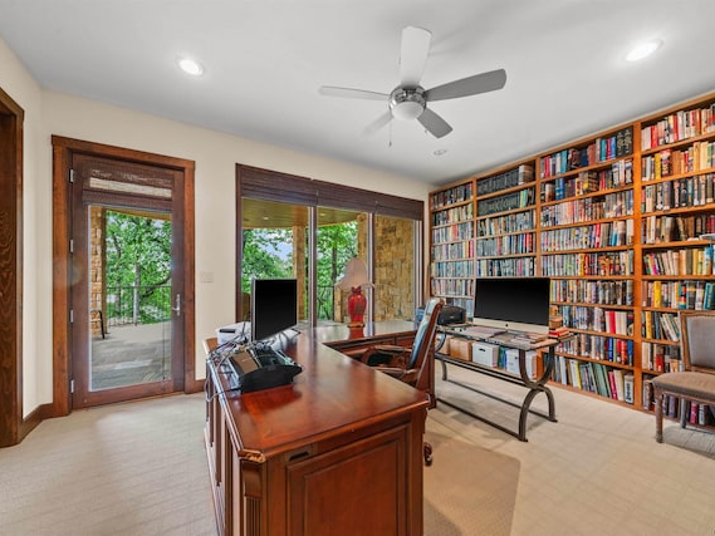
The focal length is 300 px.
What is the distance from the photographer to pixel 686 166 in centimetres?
268

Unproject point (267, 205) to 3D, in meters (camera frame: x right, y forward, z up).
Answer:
(-1.14, 3.75, 0.79)

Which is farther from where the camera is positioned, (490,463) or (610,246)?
(610,246)

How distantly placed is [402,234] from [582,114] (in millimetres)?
2744

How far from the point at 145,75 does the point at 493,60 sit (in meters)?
2.69

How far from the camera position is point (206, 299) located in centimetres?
320

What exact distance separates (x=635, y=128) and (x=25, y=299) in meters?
5.54

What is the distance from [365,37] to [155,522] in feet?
10.00

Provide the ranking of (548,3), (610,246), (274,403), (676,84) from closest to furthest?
(274,403) → (548,3) → (676,84) → (610,246)

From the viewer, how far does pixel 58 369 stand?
2543mm

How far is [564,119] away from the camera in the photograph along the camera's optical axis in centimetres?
305

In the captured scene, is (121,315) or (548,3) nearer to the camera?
(548,3)

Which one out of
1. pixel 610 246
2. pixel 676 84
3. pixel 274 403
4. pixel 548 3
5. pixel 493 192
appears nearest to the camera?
pixel 274 403

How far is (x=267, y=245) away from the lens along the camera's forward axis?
3.76 meters

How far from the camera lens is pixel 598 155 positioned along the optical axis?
321 centimetres

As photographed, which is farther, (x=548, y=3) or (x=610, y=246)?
(x=610, y=246)

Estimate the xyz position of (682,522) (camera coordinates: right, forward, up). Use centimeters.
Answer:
(164, 153, -129)

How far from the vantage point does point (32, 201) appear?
2382mm

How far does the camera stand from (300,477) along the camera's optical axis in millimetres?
885

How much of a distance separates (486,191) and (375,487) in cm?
420

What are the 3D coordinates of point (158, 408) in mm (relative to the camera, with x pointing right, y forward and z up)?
(-1842, 2749, -1304)

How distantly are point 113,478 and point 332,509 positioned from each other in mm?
1731

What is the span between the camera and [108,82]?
2443 millimetres
